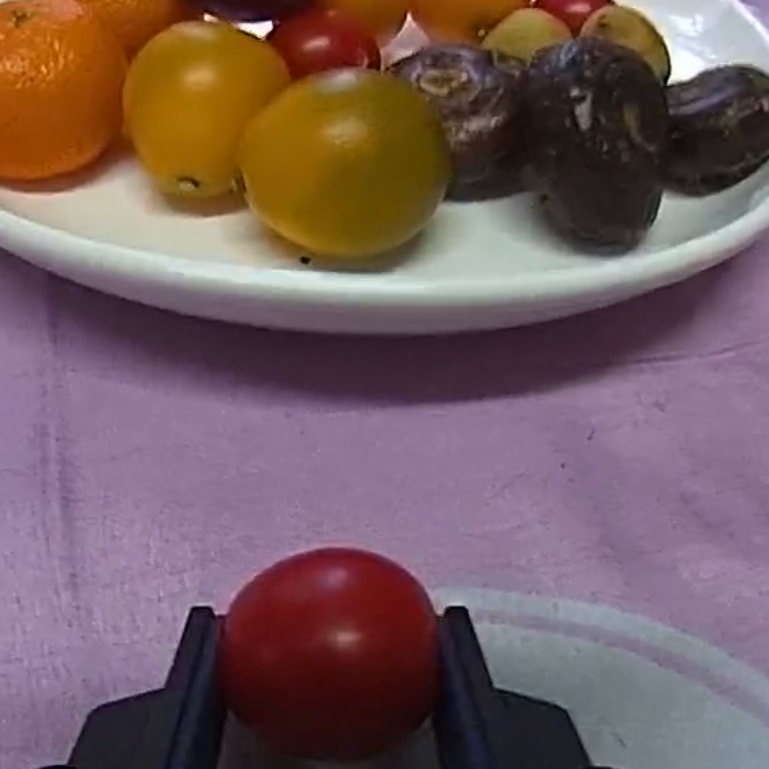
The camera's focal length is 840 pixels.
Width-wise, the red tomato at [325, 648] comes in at 1.1 inches.
